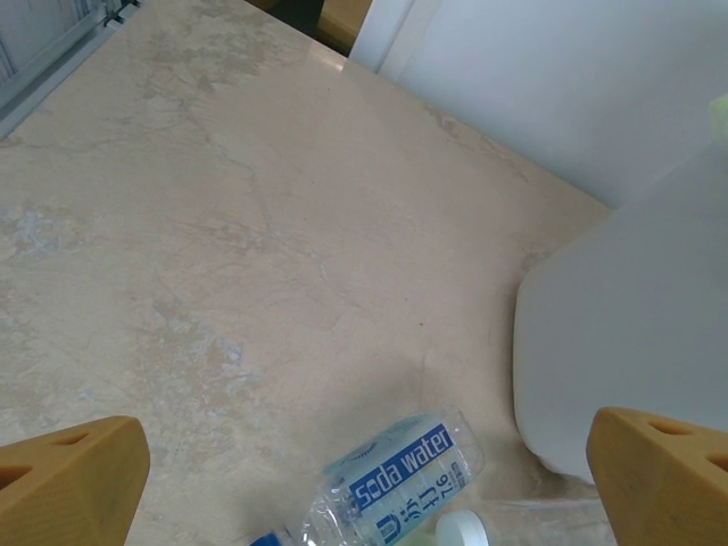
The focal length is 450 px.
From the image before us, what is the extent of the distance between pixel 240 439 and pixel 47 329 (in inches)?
5.74

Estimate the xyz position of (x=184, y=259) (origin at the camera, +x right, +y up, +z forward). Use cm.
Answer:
(-13.3, 0.8, 33.7)

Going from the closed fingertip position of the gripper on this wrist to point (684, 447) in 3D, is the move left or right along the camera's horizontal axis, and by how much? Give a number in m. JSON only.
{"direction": "right", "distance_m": 0.051}

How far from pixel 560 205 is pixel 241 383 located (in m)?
0.411

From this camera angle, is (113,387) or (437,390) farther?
(437,390)

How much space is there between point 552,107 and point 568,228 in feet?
0.448

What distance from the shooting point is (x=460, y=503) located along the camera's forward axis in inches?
13.33

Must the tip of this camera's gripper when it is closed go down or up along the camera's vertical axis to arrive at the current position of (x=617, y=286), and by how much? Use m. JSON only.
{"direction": "up", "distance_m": 0.023}

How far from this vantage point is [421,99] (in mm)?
507

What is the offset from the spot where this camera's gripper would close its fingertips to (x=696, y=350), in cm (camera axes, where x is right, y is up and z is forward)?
(18.0, -0.9, 14.1)

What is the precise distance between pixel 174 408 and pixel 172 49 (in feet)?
1.059

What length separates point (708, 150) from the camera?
0.271 m

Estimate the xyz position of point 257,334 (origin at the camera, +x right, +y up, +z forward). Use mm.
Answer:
(-77, -49, 335)

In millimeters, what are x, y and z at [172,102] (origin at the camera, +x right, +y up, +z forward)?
(-164, 147, 386)

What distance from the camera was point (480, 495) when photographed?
13.65 inches

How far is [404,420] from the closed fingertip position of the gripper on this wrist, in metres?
0.243

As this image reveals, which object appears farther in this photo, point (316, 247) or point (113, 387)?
point (316, 247)

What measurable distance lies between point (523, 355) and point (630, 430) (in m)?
0.317

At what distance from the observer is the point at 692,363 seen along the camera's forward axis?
0.236 meters

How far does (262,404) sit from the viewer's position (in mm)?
316

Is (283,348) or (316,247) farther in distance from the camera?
(316,247)

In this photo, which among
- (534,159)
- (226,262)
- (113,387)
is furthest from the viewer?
(534,159)

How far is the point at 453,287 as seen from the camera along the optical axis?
41.8cm

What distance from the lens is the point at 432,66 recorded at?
0.498 meters

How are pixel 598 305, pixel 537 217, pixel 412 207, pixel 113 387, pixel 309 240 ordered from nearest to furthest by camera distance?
1. pixel 113 387
2. pixel 598 305
3. pixel 309 240
4. pixel 412 207
5. pixel 537 217

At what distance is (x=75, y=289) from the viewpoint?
0.989 feet

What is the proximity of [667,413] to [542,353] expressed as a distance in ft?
0.381
